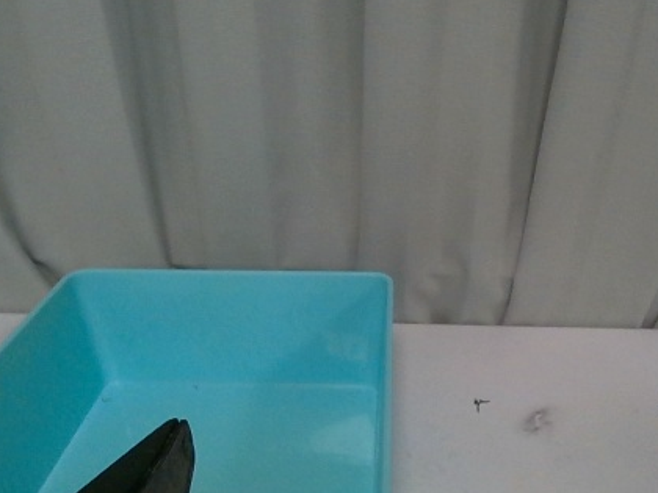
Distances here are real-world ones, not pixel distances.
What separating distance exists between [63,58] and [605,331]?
0.507 metres

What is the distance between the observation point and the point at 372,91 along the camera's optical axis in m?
0.458

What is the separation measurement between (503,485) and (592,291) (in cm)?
21.5

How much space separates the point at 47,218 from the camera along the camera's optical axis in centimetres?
56.5

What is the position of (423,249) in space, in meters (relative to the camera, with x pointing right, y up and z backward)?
(0.082, -0.003, -0.534)

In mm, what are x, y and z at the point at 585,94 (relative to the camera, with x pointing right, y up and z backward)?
(181, 107, -435)

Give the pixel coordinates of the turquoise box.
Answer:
[246,320]

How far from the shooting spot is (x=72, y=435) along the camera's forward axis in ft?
1.546

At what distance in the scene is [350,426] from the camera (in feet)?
1.527

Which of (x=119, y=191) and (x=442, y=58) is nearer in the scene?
(x=442, y=58)

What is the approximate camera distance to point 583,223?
0.496 meters

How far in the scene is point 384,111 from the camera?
466 millimetres

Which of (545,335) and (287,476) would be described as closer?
(287,476)

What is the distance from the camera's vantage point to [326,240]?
544mm

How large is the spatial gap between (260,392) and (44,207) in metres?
0.247

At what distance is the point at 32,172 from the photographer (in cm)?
54.2

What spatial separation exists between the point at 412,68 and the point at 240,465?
30.5 centimetres
